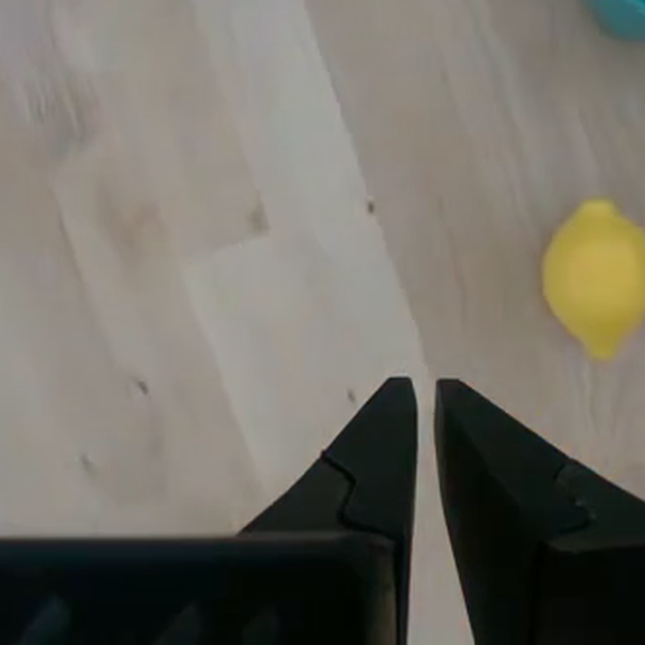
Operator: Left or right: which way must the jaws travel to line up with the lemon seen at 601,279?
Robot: right
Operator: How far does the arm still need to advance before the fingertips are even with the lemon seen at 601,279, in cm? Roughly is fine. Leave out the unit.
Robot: 12
